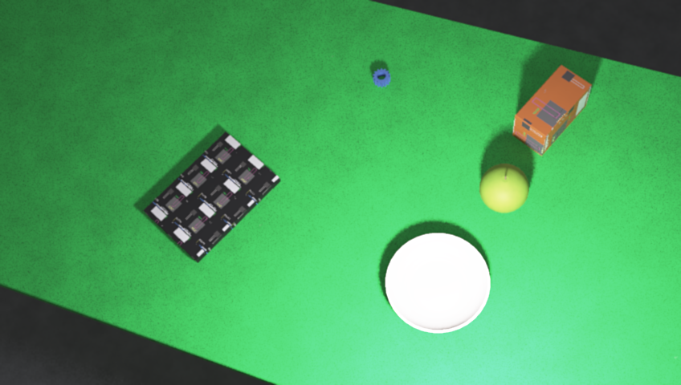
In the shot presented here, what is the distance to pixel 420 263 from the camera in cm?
149.4

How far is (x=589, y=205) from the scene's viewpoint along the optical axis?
1.51 metres

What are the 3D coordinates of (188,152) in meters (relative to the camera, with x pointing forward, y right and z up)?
(1.633, -0.274, 0.071)

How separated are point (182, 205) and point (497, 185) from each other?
540 mm

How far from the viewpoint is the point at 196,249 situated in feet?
5.06

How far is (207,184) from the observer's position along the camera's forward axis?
1.59m

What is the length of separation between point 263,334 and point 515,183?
47.7 centimetres

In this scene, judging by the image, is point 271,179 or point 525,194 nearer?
point 525,194

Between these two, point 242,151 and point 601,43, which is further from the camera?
point 601,43

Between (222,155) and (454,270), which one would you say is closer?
(454,270)

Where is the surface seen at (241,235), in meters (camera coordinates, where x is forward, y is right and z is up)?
(1.558, -0.170, -0.074)

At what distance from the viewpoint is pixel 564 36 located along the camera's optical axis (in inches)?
98.88

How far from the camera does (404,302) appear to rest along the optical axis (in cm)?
146.4

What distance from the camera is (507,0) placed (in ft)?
8.46

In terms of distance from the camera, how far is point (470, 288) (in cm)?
146.6

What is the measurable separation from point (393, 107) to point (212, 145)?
330mm

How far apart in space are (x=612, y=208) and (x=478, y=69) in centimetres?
34.5
